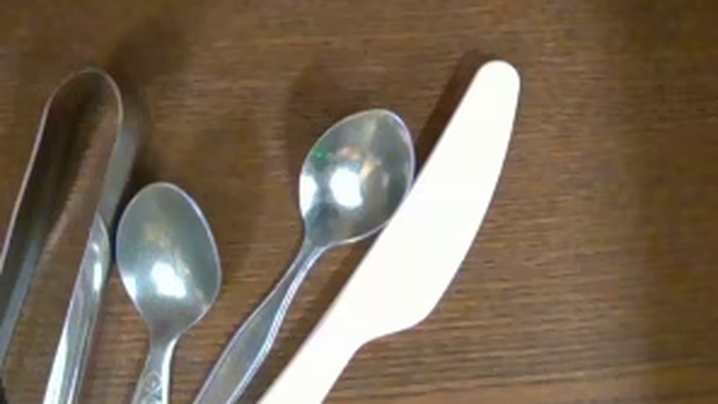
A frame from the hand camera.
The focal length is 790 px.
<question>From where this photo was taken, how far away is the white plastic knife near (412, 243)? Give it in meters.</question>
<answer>0.210</answer>
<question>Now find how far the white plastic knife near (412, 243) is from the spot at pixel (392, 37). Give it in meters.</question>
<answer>0.056</answer>
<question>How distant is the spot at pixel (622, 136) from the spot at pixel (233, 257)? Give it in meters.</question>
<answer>0.110</answer>
